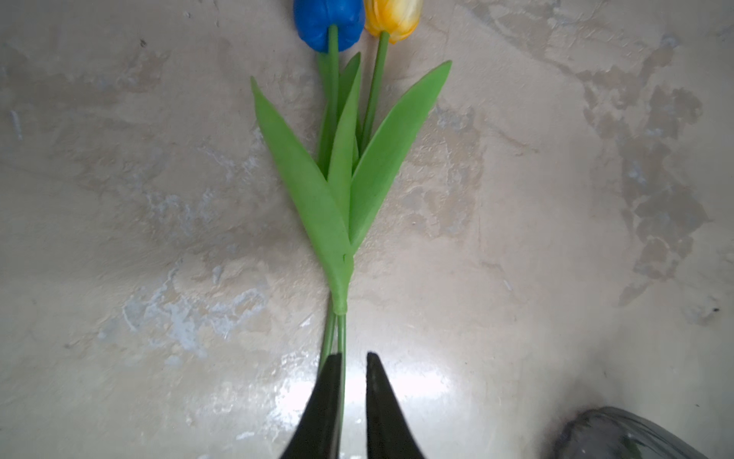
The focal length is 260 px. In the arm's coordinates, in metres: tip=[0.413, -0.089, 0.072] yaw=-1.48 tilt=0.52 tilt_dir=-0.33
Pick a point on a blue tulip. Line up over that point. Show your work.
Blue tulip: at (327, 21)
Spot straight below the gripper: (328, 315)
Error right in the image ~ -0.003 m
Error up in the image ~ 0.142 m
Image right, in the arm's axes = (cos(yaw), sin(yaw)) = (cos(-1.48), sin(-1.48)) = (0.091, -0.996)
Image up, in the arm's axes = (-sin(yaw), cos(yaw)) = (0.996, 0.091)
Move = error right * image right + error up * image up = -0.003 * (0.091, -0.996) + 0.142 * (0.996, 0.091) = (0.141, 0.016) m
Goal = tip + move = (0.413, -0.089) + (0.141, 0.016) = (0.554, -0.073) m
Distance to move = sqrt(0.141**2 + 0.016**2) = 0.142 m
Lined up before moving (within 0.02 m)? 0.142 >= 0.02, so no
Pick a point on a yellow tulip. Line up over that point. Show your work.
Yellow tulip: at (393, 17)
Spot straight below the gripper: (328, 315)
Error right in the image ~ 0.033 m
Error up in the image ~ 0.151 m
Image right, in the arm's axes = (cos(yaw), sin(yaw)) = (cos(-1.48), sin(-1.48)) = (0.091, -0.996)
Image up, in the arm's axes = (-sin(yaw), cos(yaw)) = (0.996, 0.091)
Move = error right * image right + error up * image up = 0.033 * (0.091, -0.996) + 0.151 * (0.996, 0.091) = (0.153, -0.019) m
Goal = tip + move = (0.413, -0.089) + (0.153, -0.019) = (0.566, -0.108) m
Distance to move = sqrt(0.153**2 + (-0.019)**2) = 0.154 m
Lined up before moving (within 0.02 m)? 0.154 >= 0.02, so no
